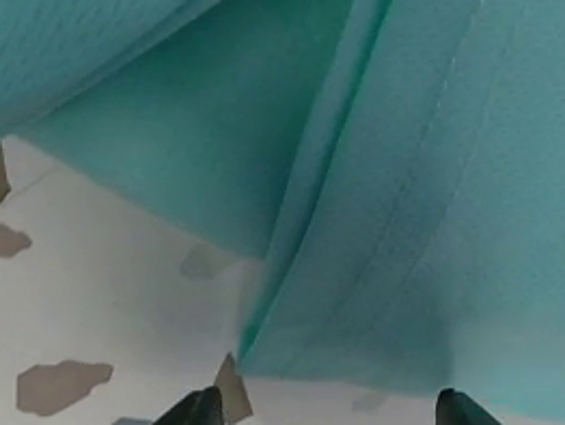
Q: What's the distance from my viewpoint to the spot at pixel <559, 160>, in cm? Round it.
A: 14 cm.
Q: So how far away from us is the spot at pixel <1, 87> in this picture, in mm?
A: 81 mm.
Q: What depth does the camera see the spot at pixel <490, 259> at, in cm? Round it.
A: 15 cm.
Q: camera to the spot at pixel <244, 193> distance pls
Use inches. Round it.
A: 5 in.
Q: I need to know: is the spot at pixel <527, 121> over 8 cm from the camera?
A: Yes.
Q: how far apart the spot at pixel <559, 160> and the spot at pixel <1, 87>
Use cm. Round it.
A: 9 cm.
